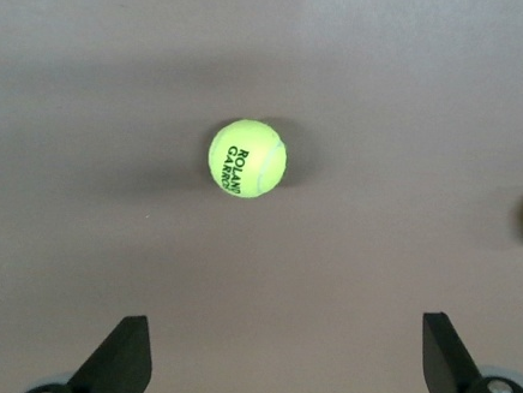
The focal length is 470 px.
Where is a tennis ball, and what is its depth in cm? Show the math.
Location: (246, 156)
Edge pixels: (247, 119), (247, 197)
Size in the image = 197 − 119 = 78 px
Real size ≈ 6.7 cm
Distance = focal length × real size / size in the image = 470 × 6.7 / 78 = 40.4 cm
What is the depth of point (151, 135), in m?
0.44
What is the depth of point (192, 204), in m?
0.46
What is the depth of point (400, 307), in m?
0.50
